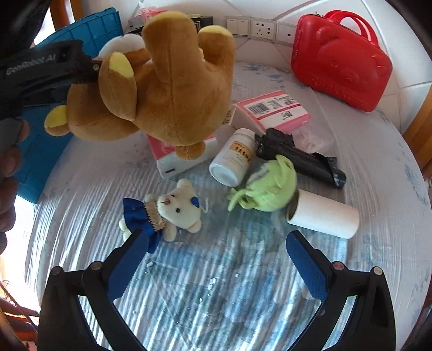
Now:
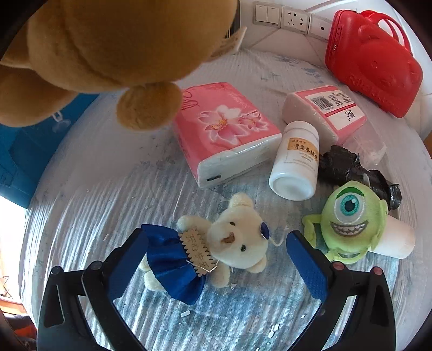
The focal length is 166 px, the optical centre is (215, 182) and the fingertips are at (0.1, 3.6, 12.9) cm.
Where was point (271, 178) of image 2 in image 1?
[209, 169]
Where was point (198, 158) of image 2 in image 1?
[157, 157]
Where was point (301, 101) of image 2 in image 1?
[240, 109]
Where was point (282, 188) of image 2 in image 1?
[219, 176]
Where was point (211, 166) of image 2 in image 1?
[166, 163]
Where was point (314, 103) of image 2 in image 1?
[249, 110]
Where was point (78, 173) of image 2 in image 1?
[81, 172]
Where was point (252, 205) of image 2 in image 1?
[191, 186]
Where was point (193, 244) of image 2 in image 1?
[152, 209]
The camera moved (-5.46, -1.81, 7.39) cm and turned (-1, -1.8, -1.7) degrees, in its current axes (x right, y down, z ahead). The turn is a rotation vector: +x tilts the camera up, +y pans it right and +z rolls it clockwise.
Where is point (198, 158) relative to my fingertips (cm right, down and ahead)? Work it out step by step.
Same point in image 1: (157, 157)
Lens distortion: too large to triangulate
Depth ≈ 13.7 cm
Right of the camera = (x - centre x) · depth / focal length = (198 - 215) · 13.7 / 166 = -1.4 cm
Down from the camera = (y - centre y) · depth / focal length = (158 - 182) · 13.7 / 166 = -2.0 cm
Offset = (right, down, depth) - fingertips = (-1.4, -2.0, 13.7) - (0.1, 3.6, 12.9) = (-1.5, -5.6, 0.8) cm
If I closed now, would that point be between the fingertips? no
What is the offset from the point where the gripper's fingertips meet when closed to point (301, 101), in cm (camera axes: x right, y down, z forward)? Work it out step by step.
Same point in image 1: (240, 109)
Lens distortion: too large to triangulate
Depth ≈ 16.5 cm
Right of the camera ≈ 10.6 cm
Down from the camera ≈ -9.9 cm
Offset = (right, down, depth) - fingertips = (10.6, -9.9, 16.5) - (0.1, 3.6, 12.9) = (10.5, -13.5, 3.6) cm
If I closed now, would that point be between the fingertips? no
